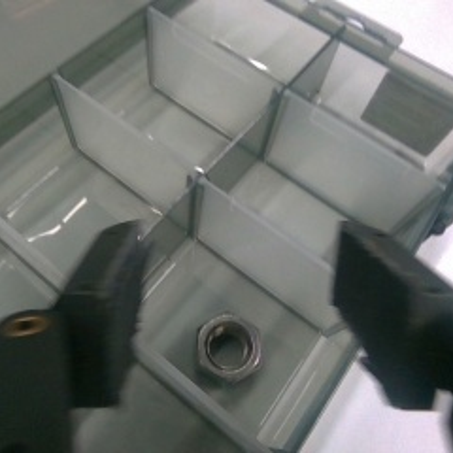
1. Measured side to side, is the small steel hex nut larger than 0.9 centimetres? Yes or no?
yes
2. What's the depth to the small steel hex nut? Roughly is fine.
From where the picture was taken, the small steel hex nut is about 14 centimetres away.
